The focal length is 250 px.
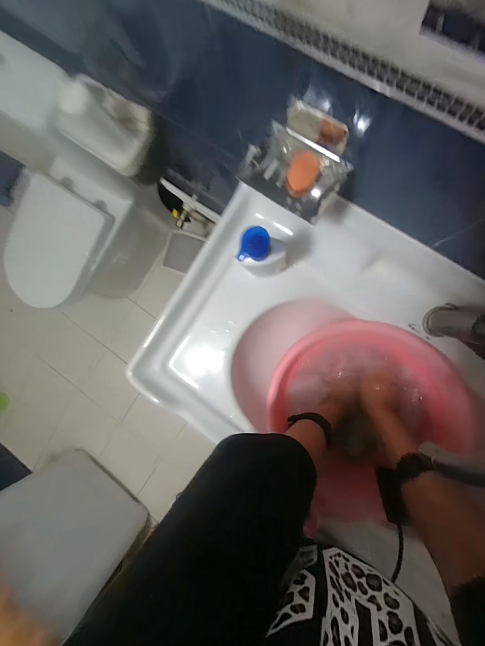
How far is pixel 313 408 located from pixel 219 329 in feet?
0.77

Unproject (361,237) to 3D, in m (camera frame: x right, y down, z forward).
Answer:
(0.189, -0.135, 0.401)

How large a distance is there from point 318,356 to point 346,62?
1.298 ft

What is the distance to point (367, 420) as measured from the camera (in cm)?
46.2

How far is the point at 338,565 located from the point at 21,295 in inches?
48.88

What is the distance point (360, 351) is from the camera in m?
0.48

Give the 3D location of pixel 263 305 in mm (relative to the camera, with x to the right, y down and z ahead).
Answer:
(42, -34, 491)

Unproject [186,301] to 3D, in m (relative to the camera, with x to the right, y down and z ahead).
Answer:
(-0.108, -0.040, 0.481)

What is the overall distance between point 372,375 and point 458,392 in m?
0.12

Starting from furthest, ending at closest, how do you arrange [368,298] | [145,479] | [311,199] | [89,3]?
[145,479]
[89,3]
[368,298]
[311,199]

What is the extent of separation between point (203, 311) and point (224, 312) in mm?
42

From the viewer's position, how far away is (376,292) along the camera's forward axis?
17.36 inches

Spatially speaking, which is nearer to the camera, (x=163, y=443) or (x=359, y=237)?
(x=359, y=237)

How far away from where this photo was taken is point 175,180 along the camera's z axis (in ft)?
3.09

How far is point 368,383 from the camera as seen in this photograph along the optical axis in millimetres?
462

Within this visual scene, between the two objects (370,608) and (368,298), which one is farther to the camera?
(368,298)

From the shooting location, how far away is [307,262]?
1.482 feet

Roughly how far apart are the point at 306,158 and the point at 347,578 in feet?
1.46

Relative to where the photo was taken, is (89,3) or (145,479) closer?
(89,3)

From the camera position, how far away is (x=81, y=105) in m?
0.42

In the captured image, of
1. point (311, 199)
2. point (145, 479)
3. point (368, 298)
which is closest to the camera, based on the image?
point (311, 199)

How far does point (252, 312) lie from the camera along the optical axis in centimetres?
49.7

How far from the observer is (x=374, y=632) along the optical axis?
0.20 meters
